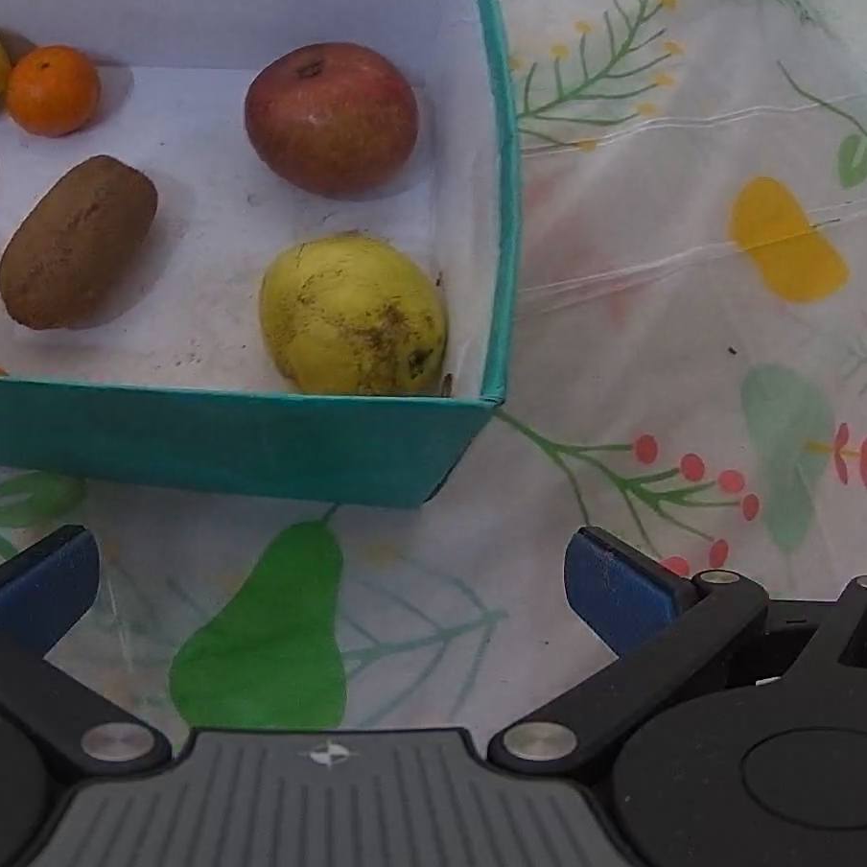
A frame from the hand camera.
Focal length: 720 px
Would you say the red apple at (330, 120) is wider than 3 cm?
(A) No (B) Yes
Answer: B
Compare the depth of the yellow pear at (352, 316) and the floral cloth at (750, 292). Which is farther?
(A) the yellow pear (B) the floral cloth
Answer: B
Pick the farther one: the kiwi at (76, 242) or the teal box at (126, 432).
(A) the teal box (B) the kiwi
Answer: B
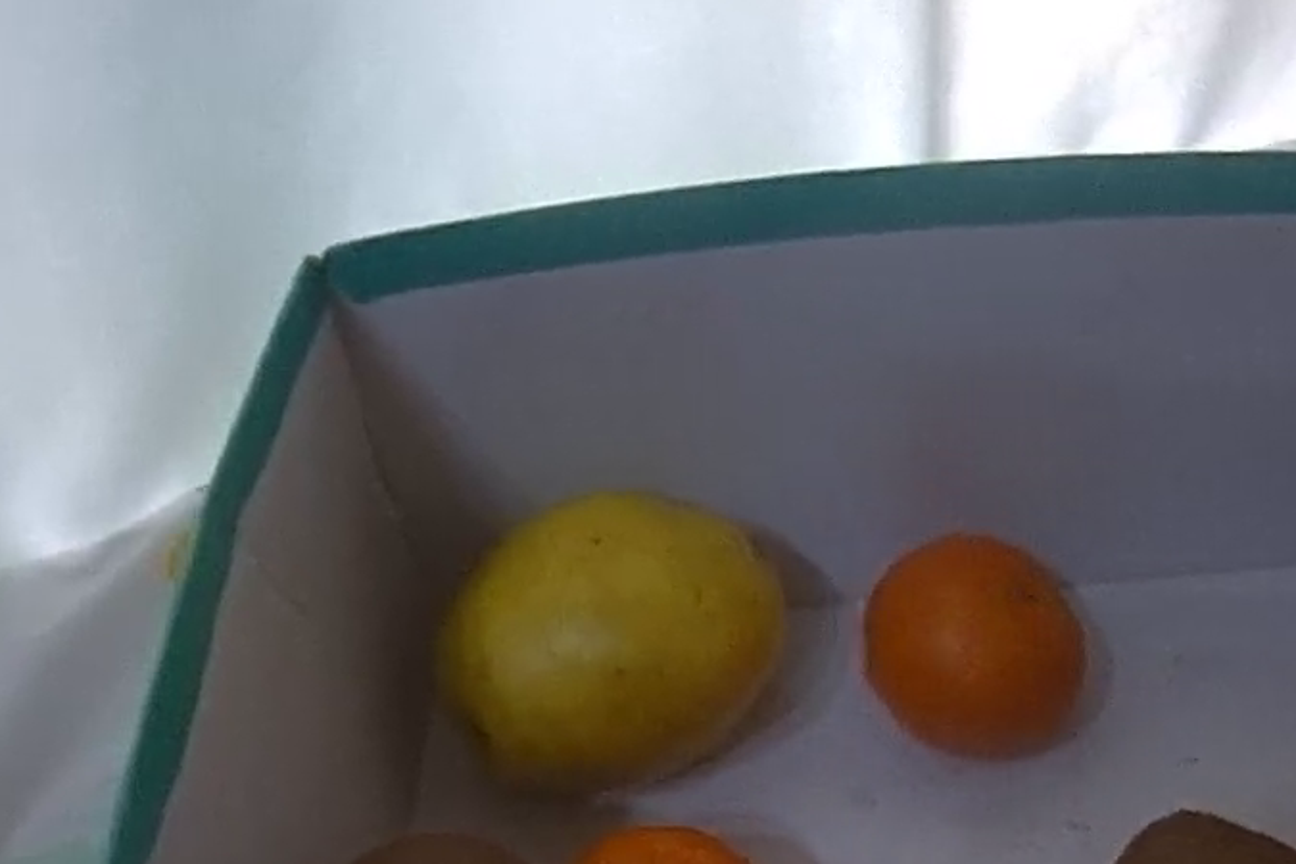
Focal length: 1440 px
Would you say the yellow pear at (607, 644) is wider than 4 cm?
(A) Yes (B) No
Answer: A
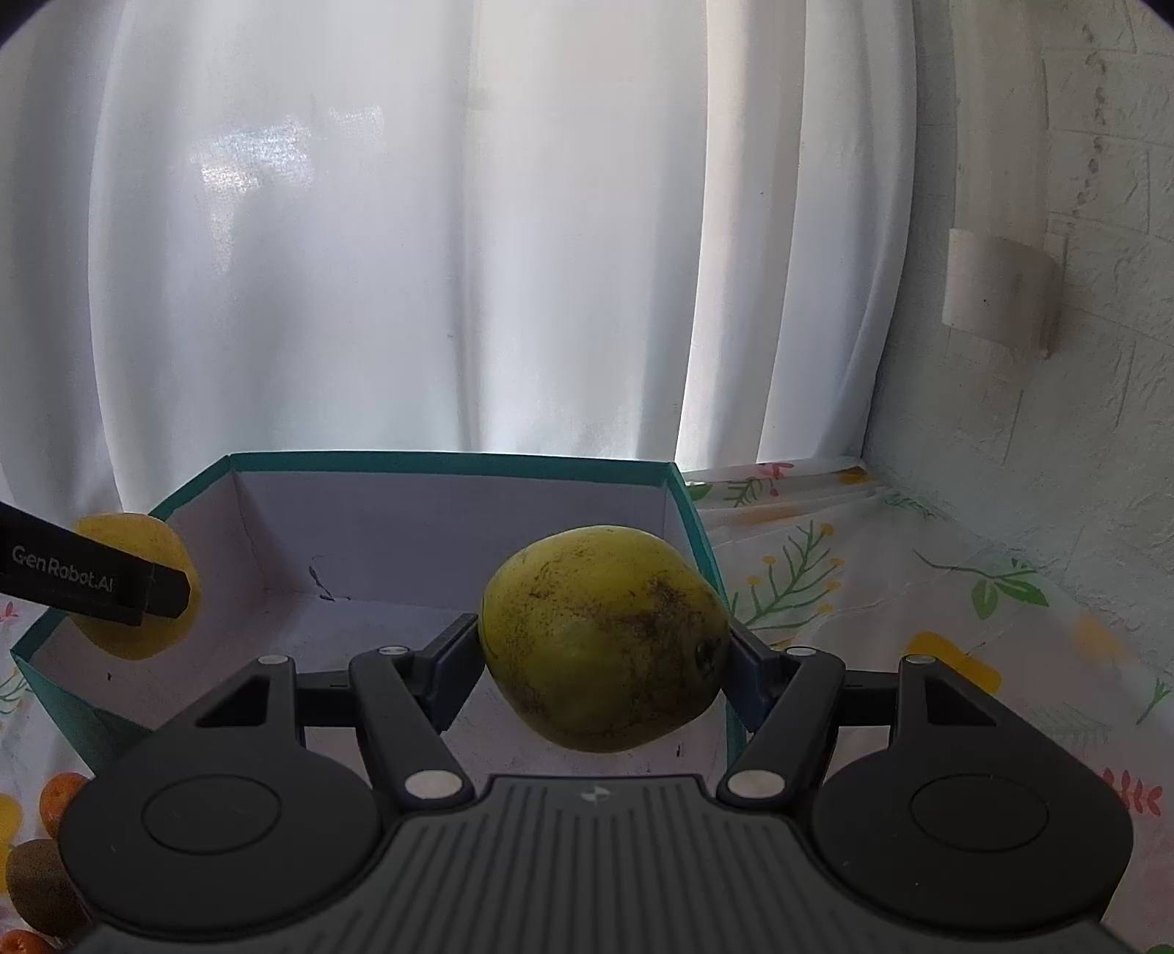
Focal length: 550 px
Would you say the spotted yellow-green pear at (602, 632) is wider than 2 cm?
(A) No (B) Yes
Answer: B
